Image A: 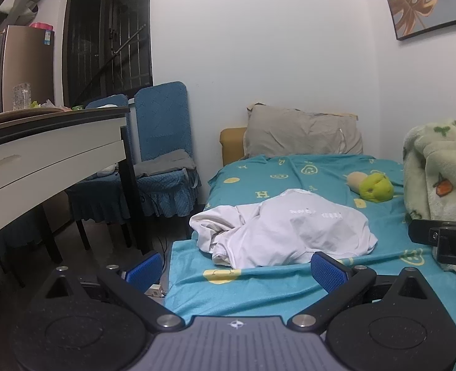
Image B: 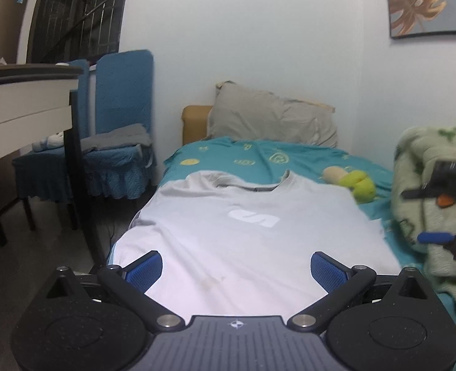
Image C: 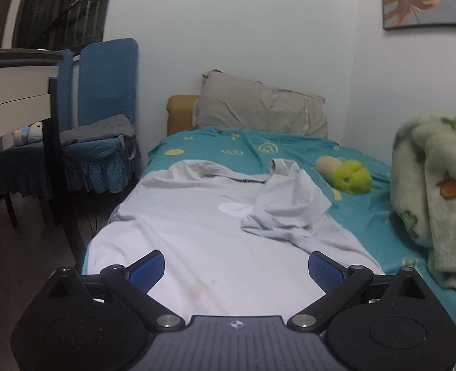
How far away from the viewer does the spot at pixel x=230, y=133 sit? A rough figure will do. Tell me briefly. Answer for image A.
5 ft.
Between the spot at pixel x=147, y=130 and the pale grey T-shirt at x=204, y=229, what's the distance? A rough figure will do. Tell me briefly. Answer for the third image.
Somewhere around 4 ft.
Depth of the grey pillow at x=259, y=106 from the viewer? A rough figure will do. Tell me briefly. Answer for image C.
I'd say 3 ft.
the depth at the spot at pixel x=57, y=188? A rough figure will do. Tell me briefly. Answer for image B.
The spot at pixel x=57, y=188 sits about 3 ft away.
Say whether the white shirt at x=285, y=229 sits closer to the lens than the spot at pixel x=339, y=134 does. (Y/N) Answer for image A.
Y
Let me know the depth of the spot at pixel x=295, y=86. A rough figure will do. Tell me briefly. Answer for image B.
That's 4 ft.
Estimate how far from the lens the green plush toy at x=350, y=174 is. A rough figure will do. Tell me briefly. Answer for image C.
Maybe 2 ft.
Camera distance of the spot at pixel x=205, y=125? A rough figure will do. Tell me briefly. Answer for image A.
It's 5 ft away.
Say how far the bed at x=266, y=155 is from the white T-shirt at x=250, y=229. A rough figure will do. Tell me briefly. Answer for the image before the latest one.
It's about 2 ft.
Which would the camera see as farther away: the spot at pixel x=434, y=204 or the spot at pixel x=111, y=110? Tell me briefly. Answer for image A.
The spot at pixel x=111, y=110 is farther.
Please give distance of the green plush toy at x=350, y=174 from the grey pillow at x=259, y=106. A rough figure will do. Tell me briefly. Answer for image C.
They're about 2 ft apart.
